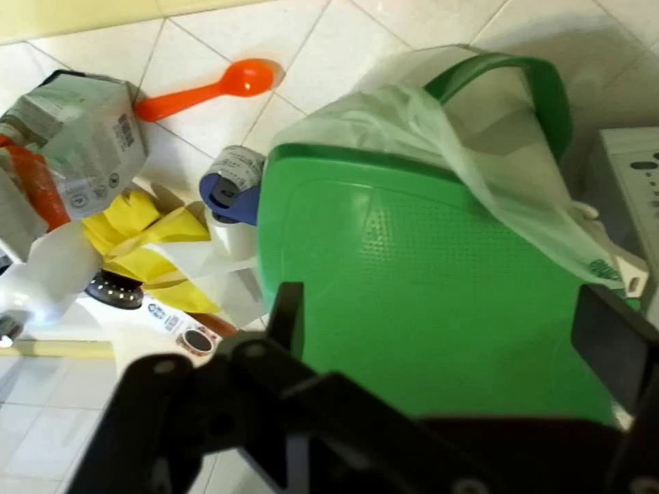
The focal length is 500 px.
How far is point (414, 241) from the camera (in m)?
0.247
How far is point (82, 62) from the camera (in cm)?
47.7
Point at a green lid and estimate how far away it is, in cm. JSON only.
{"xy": [408, 275], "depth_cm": 25.6}
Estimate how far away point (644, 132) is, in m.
0.393
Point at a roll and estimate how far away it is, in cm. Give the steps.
Pixel: (235, 171)
Opposite edges: (225, 222), (236, 145)
Size in the image = √((236 - 225)² + (222 - 145)²) = 78 px
Actual size ≈ 7.8 cm
Distance = focal length · actual size / size in the image = 500 · 7.8 / 78 = 50.0 cm
